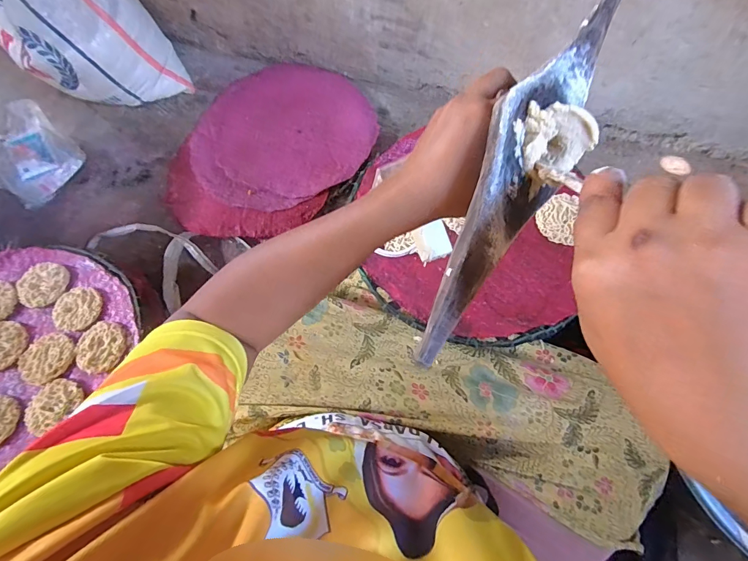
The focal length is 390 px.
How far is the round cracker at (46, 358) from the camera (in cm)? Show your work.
Edges: (21, 378), (71, 338)
Real size ≈ 9.5 cm
Size in the image = sqrt((71 - 21)^2 + (378 - 338)^2) = 64 px
Distance from the camera = focal length * real size / size in the image = 390 * 9.5 / 64 = 57.9 cm
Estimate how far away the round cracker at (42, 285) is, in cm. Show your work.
Edges: (14, 284), (69, 284)
Real size ≈ 8.7 cm
Size in the image = 69 - 14 = 55 px
Distance from the camera = focal length * real size / size in the image = 390 * 8.7 / 55 = 61.7 cm
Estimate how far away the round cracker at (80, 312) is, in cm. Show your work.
Edges: (52, 309), (102, 309)
Real size ≈ 7.7 cm
Size in the image = 102 - 52 = 50 px
Distance from the camera = focal length * real size / size in the image = 390 * 7.7 / 50 = 60.1 cm
